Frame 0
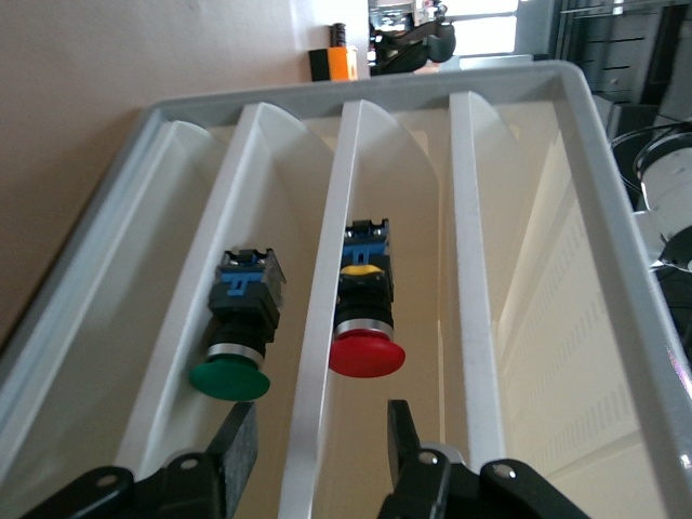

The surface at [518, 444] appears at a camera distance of 14.2 in.
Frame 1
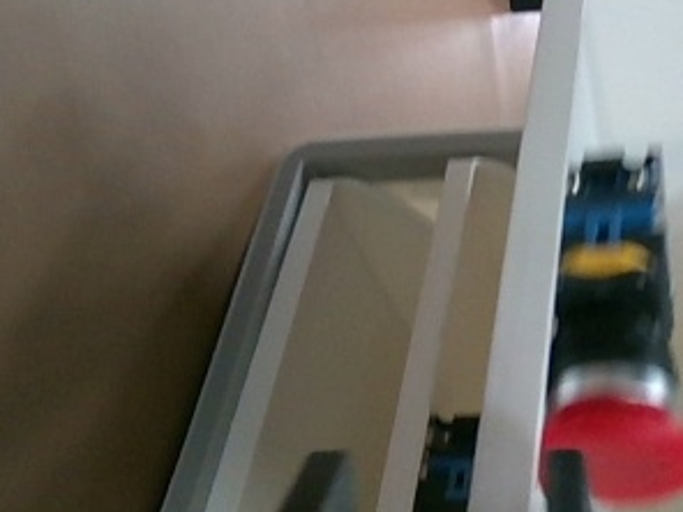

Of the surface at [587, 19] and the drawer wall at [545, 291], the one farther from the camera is the surface at [587, 19].
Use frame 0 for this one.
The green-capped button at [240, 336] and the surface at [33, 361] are 4.0 in apart.
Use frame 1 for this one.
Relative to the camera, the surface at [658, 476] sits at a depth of 8.0 in.
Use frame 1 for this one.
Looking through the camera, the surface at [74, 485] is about 11.7 in away.
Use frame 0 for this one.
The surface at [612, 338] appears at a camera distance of 7.3 in.
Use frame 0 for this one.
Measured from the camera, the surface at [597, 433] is 7.9 in away.
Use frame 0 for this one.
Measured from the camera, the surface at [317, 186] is 11.6 in away.
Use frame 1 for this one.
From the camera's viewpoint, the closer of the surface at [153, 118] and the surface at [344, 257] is the surface at [153, 118].
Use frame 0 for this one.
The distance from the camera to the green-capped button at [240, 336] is 8.2 in.
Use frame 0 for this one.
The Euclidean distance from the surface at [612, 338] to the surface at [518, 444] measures 8.5 in.
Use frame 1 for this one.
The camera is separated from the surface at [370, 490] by 13.7 in.
